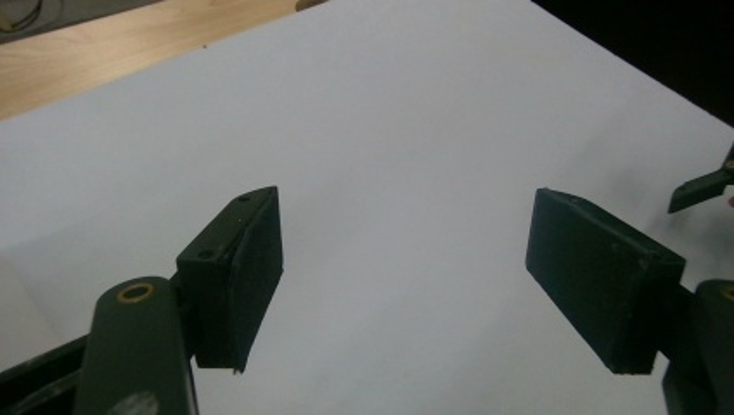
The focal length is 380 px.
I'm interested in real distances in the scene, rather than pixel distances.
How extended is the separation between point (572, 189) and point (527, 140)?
58mm

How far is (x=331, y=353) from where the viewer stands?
0.703 feet

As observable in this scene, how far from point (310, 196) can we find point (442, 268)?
10.5 cm

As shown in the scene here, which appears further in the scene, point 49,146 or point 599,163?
point 599,163

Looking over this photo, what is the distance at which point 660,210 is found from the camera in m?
0.33

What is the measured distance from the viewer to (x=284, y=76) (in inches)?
12.73

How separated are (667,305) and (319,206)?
0.21 metres

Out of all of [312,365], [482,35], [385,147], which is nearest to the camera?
[312,365]

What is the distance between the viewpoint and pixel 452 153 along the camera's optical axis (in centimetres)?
31.6

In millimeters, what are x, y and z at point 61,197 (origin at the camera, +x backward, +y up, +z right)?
(-231, 5, -189)

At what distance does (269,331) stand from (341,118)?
7.00 inches

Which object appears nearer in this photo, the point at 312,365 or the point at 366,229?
the point at 312,365

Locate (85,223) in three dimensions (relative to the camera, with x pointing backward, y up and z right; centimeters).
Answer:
(-22.5, -1.0, -17.0)

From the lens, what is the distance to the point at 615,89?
1.362 feet

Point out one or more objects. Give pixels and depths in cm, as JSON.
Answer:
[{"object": "wooden strip", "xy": [104, 59], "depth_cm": 32.1}]

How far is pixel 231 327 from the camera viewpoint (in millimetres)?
71

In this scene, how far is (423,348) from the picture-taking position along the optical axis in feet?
0.74

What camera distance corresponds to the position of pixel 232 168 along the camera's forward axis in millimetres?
265
